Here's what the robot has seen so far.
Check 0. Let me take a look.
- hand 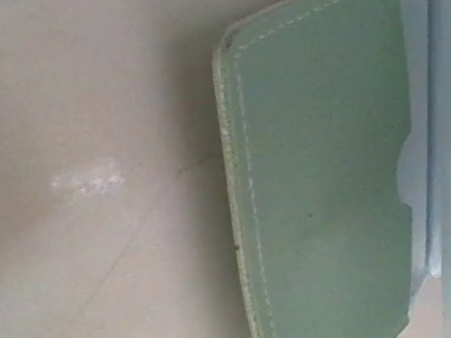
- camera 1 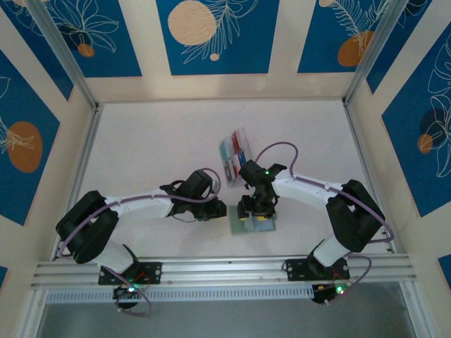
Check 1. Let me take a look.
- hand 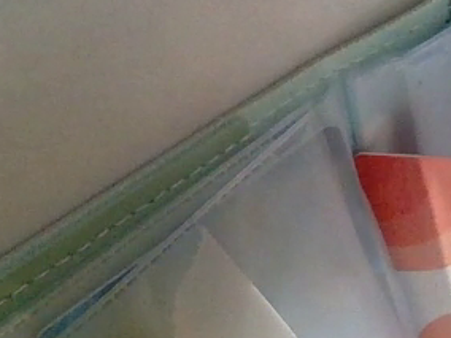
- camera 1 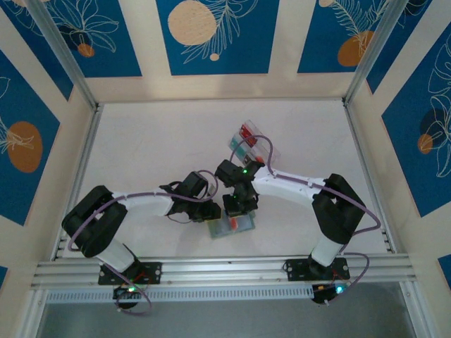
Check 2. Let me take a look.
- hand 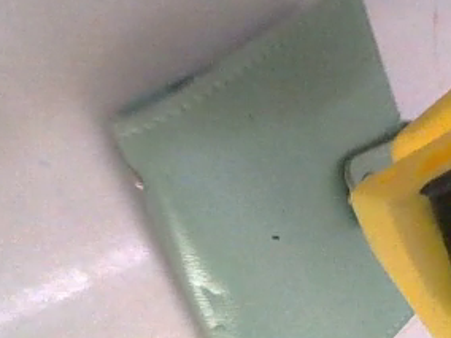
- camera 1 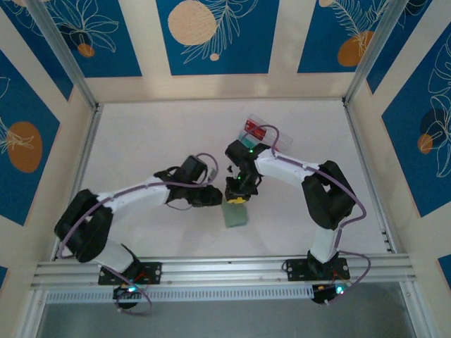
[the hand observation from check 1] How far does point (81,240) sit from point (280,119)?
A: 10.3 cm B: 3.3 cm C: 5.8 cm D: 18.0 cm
B
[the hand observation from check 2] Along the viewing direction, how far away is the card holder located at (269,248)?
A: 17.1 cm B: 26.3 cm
A
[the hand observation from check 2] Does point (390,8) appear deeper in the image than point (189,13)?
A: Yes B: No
A
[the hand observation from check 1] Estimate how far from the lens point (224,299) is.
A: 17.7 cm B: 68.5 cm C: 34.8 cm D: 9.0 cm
D
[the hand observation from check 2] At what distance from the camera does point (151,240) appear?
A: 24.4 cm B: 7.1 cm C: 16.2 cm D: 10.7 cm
C
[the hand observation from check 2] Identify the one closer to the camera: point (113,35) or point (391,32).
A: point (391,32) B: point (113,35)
B
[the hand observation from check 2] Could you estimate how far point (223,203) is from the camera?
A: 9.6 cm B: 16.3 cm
B
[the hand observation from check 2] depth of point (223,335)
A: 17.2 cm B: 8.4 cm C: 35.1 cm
A
